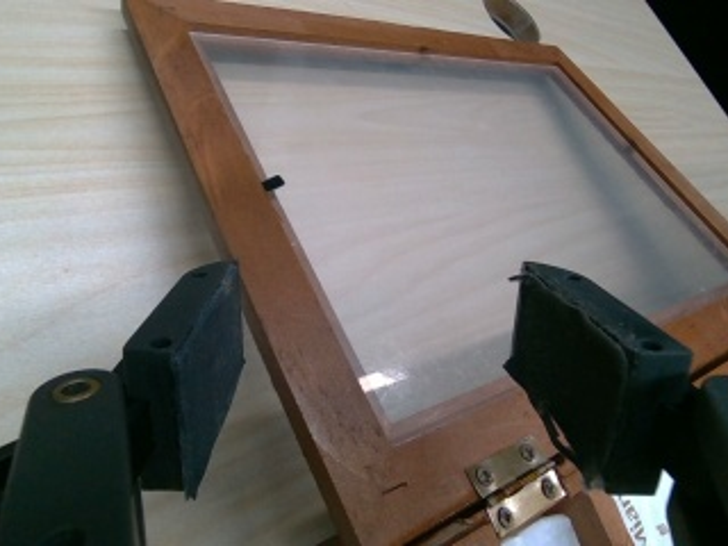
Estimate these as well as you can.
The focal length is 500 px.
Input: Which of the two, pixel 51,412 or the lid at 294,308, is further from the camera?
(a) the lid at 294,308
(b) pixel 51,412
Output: a
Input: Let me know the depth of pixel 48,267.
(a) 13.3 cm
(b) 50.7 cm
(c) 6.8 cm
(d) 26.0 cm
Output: a
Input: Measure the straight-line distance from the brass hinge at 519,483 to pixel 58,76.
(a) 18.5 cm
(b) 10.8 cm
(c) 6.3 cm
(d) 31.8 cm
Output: a
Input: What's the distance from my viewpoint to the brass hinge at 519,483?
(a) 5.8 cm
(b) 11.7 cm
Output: b
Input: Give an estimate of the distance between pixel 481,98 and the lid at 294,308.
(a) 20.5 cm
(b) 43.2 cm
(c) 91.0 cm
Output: a
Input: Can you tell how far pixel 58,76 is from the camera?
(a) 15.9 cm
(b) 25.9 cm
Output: a
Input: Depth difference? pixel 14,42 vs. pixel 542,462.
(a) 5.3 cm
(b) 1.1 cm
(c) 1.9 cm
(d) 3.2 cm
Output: d
